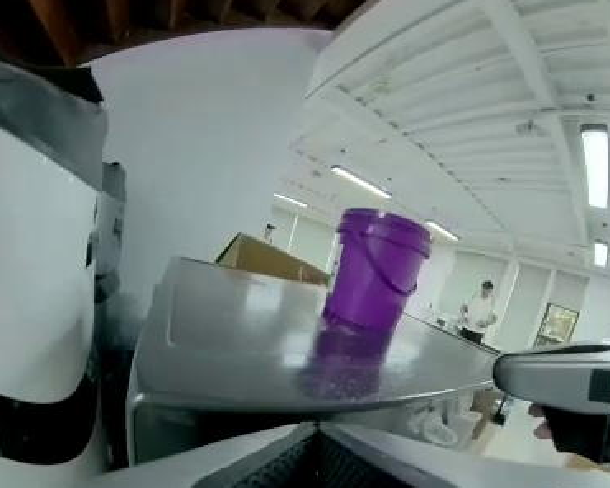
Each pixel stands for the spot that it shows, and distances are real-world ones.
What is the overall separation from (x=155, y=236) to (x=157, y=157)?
0.429 metres

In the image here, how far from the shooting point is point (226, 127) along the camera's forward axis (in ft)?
4.619

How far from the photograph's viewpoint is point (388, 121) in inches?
105.08

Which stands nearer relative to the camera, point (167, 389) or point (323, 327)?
point (167, 389)

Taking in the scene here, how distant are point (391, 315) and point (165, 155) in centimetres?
139.1

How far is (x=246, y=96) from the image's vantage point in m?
1.435

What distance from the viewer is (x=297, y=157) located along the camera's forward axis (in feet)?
14.157

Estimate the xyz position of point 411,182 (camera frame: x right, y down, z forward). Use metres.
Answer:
(1.708, -1.053, 3.889)

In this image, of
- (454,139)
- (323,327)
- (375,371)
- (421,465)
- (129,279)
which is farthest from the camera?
(454,139)

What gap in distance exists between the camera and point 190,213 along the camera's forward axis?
1.379 metres

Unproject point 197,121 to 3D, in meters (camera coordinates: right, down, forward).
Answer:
(-0.594, -0.703, 1.310)

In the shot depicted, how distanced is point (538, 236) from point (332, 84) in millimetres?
4458

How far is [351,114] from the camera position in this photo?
2.509 metres

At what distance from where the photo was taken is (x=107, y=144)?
1.087m

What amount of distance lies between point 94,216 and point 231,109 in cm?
126.9

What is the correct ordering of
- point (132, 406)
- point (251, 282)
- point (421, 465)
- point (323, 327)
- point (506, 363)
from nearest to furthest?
point (421, 465) < point (132, 406) < point (506, 363) < point (323, 327) < point (251, 282)

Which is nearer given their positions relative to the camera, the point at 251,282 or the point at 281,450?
the point at 281,450

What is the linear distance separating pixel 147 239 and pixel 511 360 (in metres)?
1.535

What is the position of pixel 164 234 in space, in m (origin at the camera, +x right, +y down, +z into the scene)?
(-0.792, -0.074, 1.314)

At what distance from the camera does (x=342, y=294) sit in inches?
15.14

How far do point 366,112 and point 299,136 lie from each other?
1.248 m

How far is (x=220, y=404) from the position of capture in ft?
0.331

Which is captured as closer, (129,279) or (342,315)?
(342,315)
